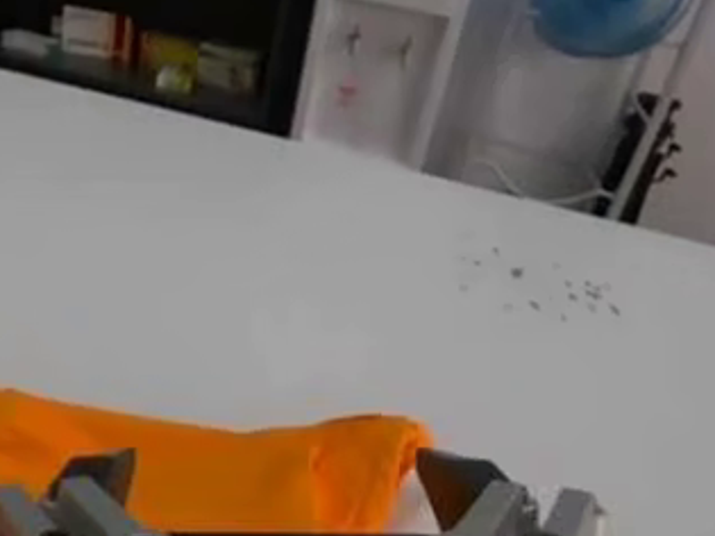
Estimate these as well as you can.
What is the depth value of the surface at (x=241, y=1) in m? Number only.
1.854
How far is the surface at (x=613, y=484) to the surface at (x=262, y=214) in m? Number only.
0.300
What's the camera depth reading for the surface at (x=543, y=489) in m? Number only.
0.380
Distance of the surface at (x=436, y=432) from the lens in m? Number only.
0.398
